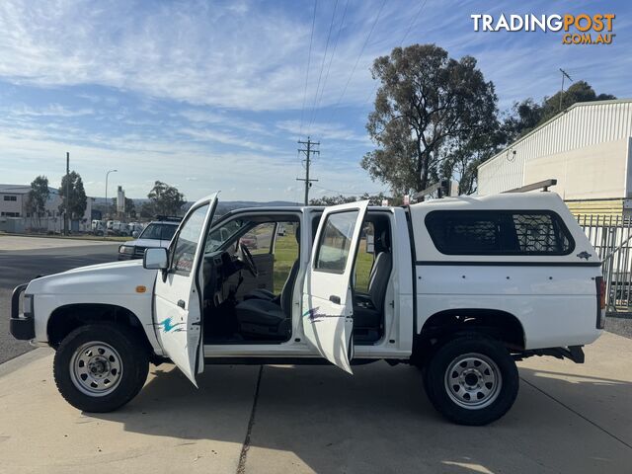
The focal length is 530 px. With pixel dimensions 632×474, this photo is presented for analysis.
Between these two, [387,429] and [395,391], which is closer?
[387,429]

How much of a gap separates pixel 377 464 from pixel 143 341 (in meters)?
2.40

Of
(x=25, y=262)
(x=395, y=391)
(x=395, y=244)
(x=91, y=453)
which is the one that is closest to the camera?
(x=91, y=453)

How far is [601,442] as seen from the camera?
445 centimetres

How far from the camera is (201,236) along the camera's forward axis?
419 centimetres

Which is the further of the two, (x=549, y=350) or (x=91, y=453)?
(x=549, y=350)

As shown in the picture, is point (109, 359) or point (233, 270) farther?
point (233, 270)

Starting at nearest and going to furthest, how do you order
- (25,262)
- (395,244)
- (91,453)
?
(91,453) → (395,244) → (25,262)

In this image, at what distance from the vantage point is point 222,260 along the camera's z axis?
223 inches

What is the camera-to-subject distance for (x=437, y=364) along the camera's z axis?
4715 millimetres

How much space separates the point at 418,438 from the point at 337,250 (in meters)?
1.71

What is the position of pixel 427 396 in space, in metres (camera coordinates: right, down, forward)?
(1.10, 1.57, 5.24)

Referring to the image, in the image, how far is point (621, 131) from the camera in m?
17.4

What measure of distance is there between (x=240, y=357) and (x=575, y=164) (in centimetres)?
1767

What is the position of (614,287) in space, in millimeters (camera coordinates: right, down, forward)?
(5947, 1013, 10586)

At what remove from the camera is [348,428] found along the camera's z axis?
15.2 ft

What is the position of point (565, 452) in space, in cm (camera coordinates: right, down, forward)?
(199, 172, 423)

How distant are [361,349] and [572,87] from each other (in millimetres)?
48057

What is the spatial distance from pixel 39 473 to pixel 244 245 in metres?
3.07

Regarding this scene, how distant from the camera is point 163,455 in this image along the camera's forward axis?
13.1 ft

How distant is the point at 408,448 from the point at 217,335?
79.6 inches

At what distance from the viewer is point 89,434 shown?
4.35 m

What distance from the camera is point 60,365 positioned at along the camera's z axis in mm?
4723
